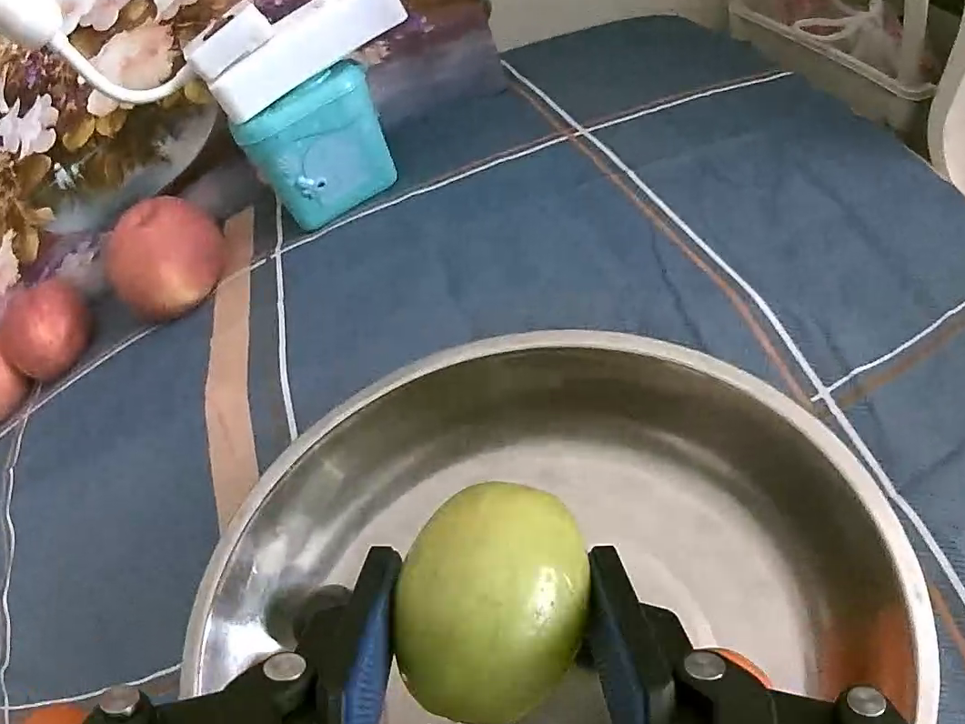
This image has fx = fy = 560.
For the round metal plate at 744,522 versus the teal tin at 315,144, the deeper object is the teal tin.
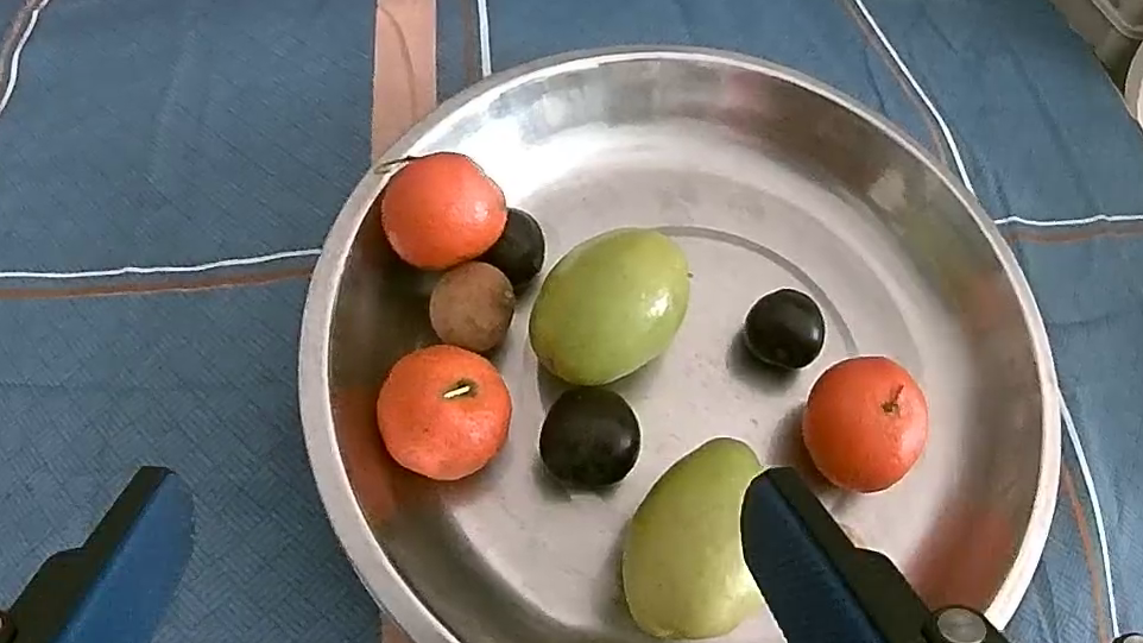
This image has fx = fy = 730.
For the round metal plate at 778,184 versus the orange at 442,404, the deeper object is the round metal plate.
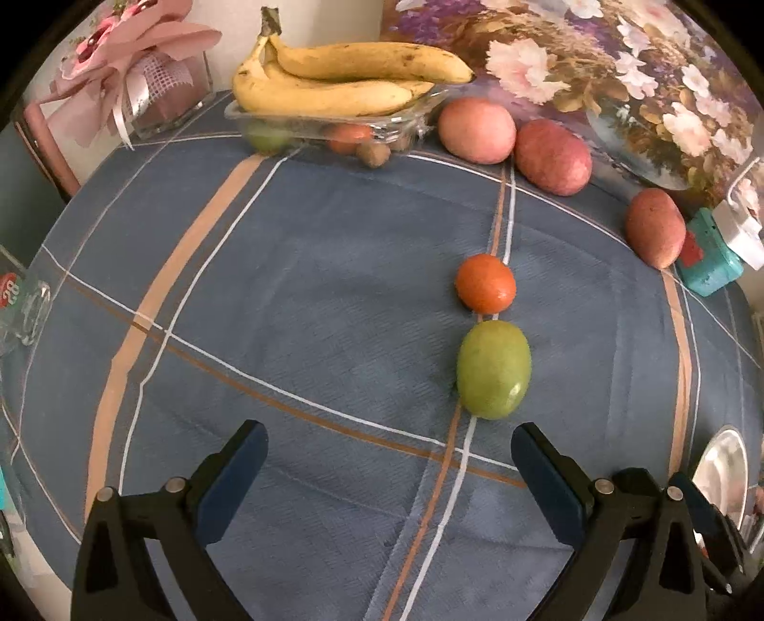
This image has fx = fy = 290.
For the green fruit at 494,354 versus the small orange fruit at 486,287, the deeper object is the small orange fruit.
